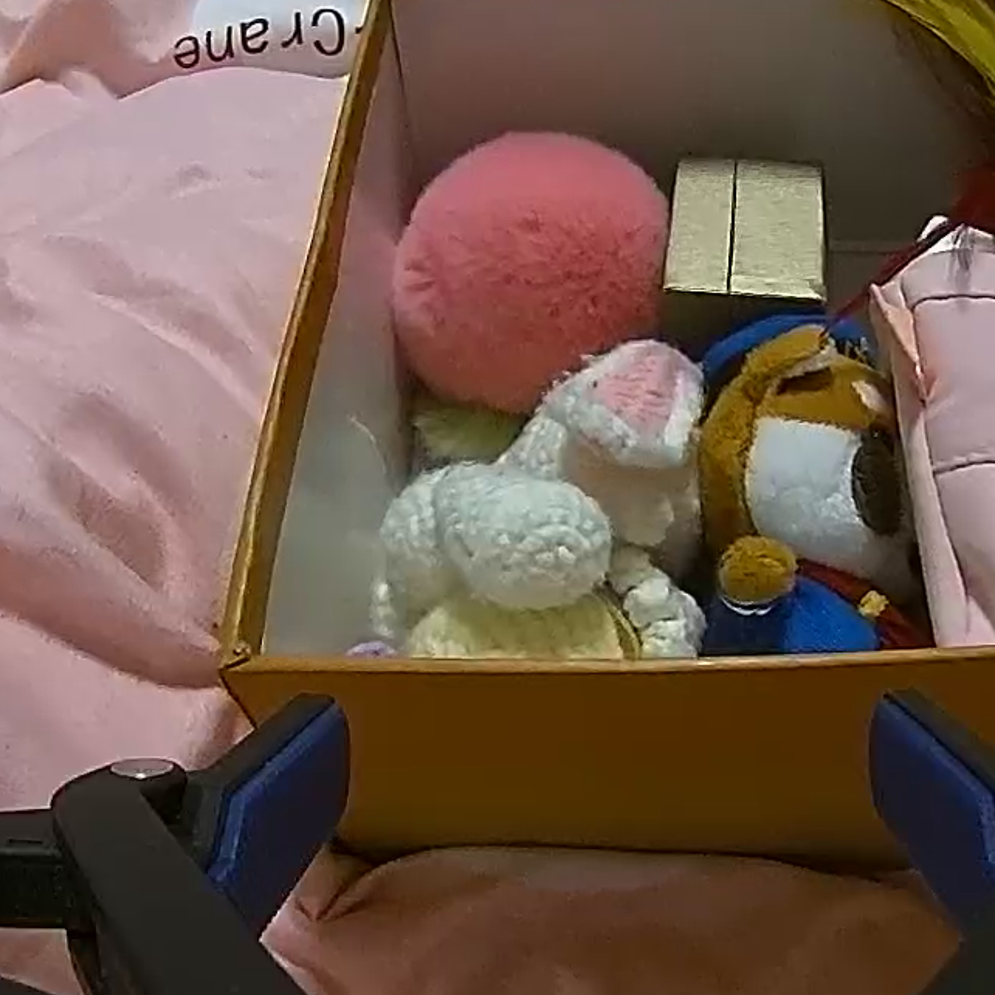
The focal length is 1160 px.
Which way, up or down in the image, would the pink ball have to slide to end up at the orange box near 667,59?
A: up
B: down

A

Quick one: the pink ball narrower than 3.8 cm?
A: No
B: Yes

A

